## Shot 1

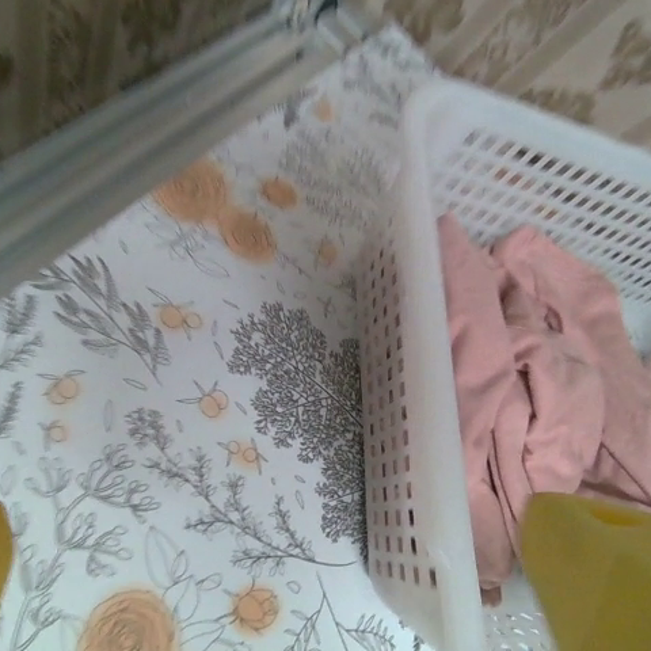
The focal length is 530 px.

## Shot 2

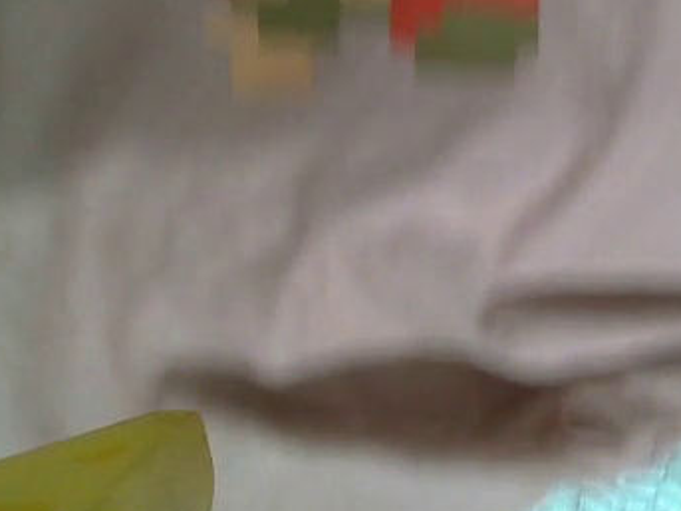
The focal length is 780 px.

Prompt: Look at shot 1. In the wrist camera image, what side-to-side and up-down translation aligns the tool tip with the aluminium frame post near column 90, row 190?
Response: 0.091 metres to the left and 0.014 metres up.

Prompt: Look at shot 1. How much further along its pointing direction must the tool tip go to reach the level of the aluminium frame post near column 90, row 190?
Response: 0.217 metres.

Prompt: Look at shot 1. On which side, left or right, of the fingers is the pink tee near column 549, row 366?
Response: Right.

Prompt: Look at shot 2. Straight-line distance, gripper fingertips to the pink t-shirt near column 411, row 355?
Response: 0.120 metres.

